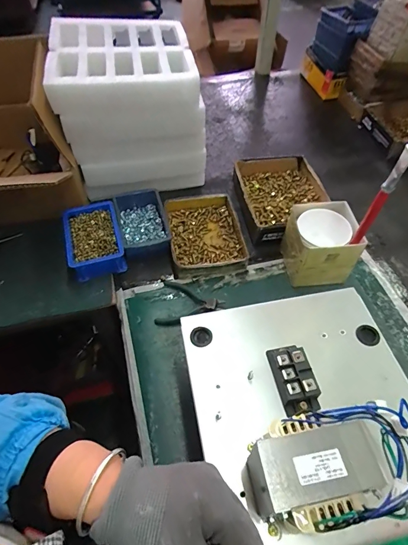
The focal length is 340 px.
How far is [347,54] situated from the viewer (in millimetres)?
970

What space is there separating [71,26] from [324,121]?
0.709 meters

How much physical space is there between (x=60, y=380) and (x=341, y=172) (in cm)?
95.8

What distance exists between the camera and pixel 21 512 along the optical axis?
10.35 inches

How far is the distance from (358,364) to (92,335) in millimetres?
798

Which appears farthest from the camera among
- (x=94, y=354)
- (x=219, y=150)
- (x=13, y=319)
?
(x=94, y=354)

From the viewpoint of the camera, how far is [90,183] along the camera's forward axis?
713mm

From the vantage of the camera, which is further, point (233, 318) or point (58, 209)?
point (58, 209)

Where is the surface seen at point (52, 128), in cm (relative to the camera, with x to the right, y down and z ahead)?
(-27.0, -25.6, 60.8)

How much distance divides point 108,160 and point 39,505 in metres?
0.569

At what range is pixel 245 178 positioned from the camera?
79.1cm

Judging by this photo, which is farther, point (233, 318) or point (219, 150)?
point (219, 150)

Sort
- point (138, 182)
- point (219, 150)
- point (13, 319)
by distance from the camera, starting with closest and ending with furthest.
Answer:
point (13, 319), point (138, 182), point (219, 150)

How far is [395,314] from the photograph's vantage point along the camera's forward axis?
61.3cm

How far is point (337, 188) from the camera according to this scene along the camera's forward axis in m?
0.817

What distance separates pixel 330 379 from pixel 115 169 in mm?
543

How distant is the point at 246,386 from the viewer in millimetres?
414

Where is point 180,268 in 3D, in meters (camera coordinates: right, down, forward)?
(-0.043, -0.008, 0.630)

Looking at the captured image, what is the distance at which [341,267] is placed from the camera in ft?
1.990

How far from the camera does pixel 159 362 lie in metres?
0.551

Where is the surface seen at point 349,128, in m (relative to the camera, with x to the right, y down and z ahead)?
(0.423, -0.416, 0.989)

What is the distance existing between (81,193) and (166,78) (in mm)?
295

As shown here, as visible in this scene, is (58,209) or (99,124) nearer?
(99,124)
